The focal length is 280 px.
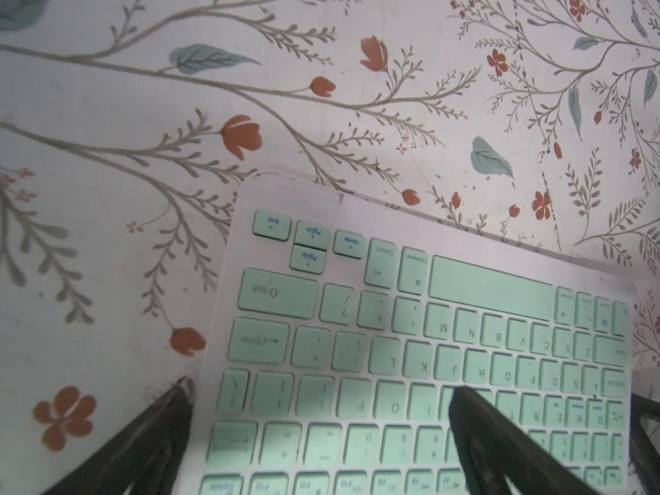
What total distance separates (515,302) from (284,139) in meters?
0.126

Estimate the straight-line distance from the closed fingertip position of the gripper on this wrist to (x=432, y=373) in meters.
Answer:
0.047

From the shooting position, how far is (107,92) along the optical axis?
89 millimetres

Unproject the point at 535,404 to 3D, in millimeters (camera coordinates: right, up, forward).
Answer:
(100, -72, 135)

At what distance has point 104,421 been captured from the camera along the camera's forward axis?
0.083 m

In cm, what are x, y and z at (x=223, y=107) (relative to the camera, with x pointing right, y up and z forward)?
(-3.8, 4.7, 9.9)

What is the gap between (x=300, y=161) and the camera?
4.22 inches

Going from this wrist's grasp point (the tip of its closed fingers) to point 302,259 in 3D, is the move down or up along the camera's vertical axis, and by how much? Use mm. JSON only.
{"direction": "up", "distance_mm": 46}

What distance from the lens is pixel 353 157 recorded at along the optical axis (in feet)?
0.376

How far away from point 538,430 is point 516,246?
8.4cm

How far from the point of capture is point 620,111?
17.3cm

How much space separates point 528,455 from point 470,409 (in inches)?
0.86

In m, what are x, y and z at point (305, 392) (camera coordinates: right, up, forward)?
(-0.009, -0.047, 0.097)

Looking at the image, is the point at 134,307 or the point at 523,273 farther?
the point at 523,273

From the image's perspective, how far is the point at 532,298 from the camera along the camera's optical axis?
5.33 inches

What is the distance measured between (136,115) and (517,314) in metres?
0.173

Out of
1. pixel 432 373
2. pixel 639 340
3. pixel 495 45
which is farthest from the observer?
pixel 639 340

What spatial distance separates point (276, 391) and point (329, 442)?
0.027 m

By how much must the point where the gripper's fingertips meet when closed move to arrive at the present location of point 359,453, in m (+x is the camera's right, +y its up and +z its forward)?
(0.010, -0.022, 0.008)

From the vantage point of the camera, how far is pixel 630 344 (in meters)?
0.157

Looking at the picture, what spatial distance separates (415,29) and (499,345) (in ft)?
0.465

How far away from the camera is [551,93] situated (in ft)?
0.505

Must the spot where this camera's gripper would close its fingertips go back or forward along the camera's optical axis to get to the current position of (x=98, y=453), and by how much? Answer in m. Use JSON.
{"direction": "back", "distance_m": 0.030}

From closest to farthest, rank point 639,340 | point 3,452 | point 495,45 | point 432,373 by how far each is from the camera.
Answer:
point 3,452 → point 432,373 → point 495,45 → point 639,340

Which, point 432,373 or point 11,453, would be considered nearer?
point 11,453

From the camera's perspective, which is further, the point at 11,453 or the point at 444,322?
the point at 444,322

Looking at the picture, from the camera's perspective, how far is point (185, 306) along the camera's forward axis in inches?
3.61
